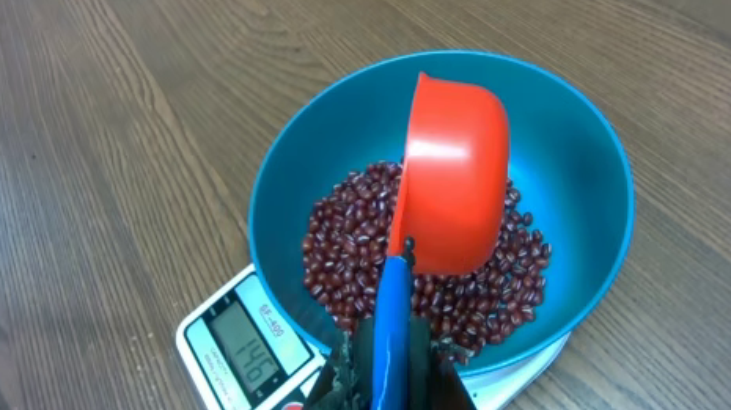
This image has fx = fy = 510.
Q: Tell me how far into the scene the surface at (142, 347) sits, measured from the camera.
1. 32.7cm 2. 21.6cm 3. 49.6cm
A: 1
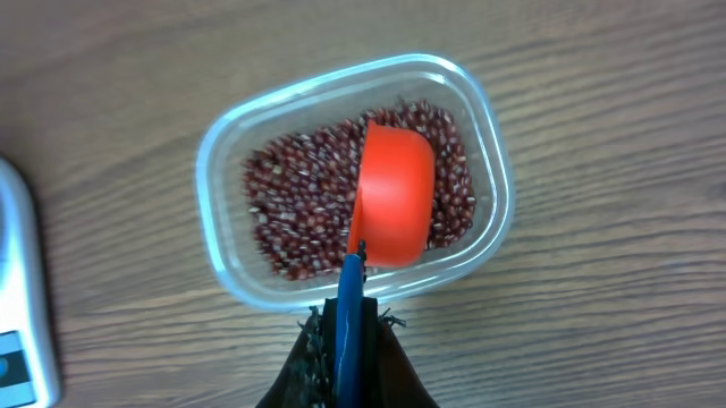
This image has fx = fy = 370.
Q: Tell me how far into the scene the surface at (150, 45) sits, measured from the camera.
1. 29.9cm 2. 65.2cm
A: 1
